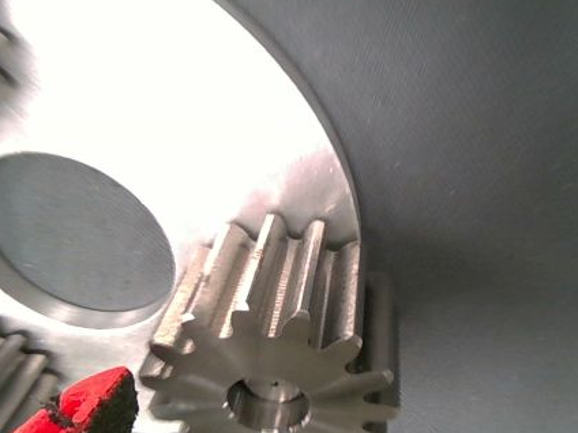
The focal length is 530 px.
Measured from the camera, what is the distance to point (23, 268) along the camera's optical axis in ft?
0.45

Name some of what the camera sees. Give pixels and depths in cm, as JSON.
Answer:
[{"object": "larger gear", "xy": [273, 358], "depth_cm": 9.3}]

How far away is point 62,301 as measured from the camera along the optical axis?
141mm

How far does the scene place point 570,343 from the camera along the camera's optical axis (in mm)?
127

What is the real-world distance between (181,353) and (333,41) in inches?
2.46

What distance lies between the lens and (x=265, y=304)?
94mm

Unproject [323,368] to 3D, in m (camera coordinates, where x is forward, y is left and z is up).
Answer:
(0.092, -0.006, -0.027)

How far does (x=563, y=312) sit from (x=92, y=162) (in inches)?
4.48

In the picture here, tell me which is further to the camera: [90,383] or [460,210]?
[460,210]

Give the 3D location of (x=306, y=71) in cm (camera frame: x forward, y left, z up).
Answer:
(10.1, -0.3, 2.7)

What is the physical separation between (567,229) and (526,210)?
1.1 centimetres

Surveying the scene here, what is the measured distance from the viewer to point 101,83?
10.2cm

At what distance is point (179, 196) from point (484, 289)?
0.07 m

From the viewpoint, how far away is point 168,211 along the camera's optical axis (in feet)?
0.38

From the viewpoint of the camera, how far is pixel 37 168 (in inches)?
4.72

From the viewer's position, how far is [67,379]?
0.15m

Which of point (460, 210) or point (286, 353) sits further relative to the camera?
point (460, 210)
